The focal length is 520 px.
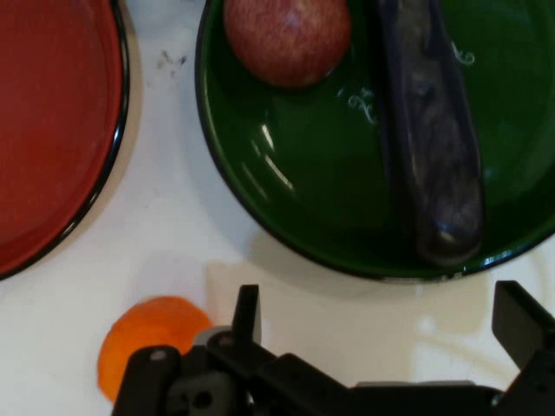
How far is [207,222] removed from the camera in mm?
323

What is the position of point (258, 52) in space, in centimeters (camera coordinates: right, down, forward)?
(-1.0, -7.8, 26.5)

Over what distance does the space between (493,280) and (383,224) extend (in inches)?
2.65

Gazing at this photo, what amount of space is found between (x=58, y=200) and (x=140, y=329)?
0.369 feet

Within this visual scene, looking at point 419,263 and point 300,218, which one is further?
point 300,218

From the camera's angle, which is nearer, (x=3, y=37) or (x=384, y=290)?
(x=384, y=290)

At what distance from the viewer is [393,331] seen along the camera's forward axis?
302 millimetres

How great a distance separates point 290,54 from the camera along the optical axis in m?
0.260

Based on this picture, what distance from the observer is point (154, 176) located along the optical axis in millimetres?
329

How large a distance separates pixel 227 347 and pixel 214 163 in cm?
17.9

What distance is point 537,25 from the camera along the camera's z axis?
0.950 feet

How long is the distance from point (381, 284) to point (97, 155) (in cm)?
18.7

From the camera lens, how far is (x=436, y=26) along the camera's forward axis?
0.849 ft

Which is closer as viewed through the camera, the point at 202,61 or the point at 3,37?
the point at 202,61

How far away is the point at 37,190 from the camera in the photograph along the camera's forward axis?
338mm

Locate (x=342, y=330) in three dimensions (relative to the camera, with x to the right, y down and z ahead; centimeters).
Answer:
(3.7, 7.2, 30.7)

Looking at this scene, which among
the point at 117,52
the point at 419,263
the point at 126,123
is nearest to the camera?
the point at 419,263

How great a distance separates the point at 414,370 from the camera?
0.300 metres

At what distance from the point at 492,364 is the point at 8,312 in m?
0.299

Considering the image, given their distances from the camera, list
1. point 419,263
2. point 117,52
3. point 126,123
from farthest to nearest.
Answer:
1. point 126,123
2. point 117,52
3. point 419,263

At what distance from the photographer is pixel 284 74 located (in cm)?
27.1

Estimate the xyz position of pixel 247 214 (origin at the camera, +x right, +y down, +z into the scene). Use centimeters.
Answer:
(-1.9, 0.4, 31.9)

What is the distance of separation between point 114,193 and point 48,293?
7.7 centimetres
